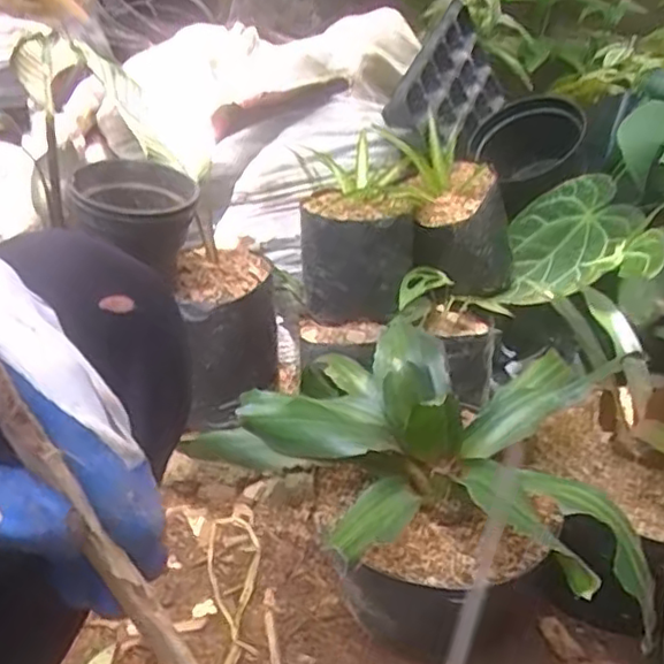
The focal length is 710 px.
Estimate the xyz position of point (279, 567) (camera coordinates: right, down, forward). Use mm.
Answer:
(-55, 244, 735)

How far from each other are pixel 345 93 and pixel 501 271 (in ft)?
0.93

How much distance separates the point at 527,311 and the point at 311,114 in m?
0.33

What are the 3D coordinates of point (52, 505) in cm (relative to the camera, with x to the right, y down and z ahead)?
(-7.5, 4.7, 19.1)

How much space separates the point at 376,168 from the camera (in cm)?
86.4

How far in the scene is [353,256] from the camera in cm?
75.8

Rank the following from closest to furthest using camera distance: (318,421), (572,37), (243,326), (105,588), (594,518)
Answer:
(105,588) < (594,518) < (318,421) < (243,326) < (572,37)

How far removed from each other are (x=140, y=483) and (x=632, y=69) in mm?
1024

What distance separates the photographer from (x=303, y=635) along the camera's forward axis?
0.67 meters

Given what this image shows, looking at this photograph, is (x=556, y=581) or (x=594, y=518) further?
(x=556, y=581)

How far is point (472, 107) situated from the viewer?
948mm

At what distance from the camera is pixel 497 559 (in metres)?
0.56

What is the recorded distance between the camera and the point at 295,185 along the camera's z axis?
2.689 feet

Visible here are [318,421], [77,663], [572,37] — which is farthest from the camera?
[572,37]

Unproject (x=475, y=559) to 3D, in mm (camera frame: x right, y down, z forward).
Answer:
(113, 180, 561)

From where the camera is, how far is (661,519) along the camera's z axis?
60.7 centimetres

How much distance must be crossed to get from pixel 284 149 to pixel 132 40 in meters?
0.31

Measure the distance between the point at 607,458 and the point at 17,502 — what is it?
57.3 cm

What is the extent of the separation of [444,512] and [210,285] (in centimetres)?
34.5

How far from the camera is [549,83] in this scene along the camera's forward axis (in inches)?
43.12

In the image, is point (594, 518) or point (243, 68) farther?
point (243, 68)

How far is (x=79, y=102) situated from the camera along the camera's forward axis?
0.97m

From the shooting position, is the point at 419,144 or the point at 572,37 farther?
the point at 572,37
